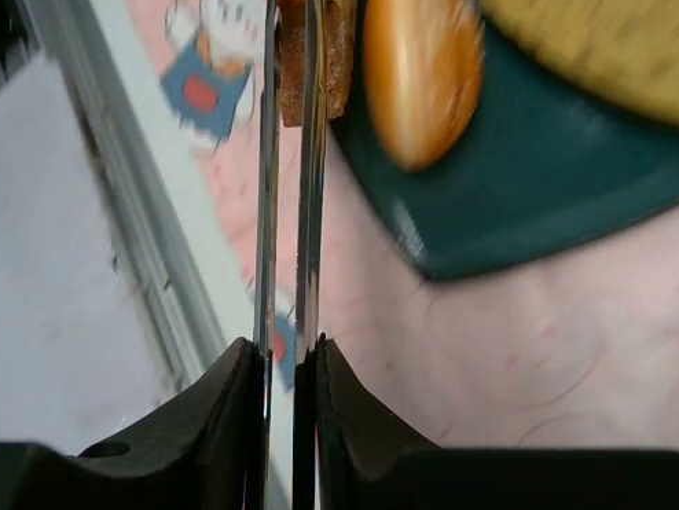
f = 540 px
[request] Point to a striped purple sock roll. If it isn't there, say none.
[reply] none
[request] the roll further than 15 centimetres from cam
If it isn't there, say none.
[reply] yep
